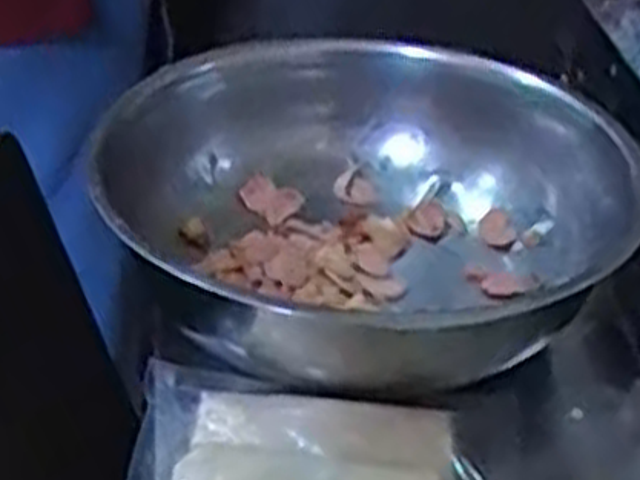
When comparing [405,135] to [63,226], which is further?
[63,226]

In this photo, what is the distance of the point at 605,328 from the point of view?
57.9 cm

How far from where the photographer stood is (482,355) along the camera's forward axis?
0.51m

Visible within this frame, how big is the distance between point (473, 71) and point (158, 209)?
0.567ft

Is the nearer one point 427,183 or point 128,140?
point 128,140

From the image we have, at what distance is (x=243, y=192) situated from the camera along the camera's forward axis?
0.63 m

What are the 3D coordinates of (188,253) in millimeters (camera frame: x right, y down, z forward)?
(-69, 7, 593)

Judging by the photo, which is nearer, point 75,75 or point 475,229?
point 475,229

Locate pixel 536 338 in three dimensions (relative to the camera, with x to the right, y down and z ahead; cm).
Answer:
(9.7, 4.4, 52.2)

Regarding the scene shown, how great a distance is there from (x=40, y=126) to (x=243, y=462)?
0.49 m

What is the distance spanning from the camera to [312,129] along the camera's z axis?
63.1 cm

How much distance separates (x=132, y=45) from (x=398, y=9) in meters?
0.37

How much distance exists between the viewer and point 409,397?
49.9 cm

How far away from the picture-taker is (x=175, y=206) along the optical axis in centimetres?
59.0

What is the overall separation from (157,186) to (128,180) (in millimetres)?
19

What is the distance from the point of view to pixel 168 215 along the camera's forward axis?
1.918 ft

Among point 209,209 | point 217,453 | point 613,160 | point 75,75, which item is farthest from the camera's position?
point 75,75

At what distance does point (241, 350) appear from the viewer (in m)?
0.51

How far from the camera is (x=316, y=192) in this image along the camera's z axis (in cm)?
65.1

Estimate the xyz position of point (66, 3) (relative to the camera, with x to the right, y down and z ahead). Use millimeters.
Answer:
(-226, -211, 1011)

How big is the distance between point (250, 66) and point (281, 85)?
2.0 centimetres

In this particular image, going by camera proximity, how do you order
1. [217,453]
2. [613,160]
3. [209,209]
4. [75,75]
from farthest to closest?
[75,75] > [209,209] > [613,160] > [217,453]

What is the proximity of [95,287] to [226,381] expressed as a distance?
543mm
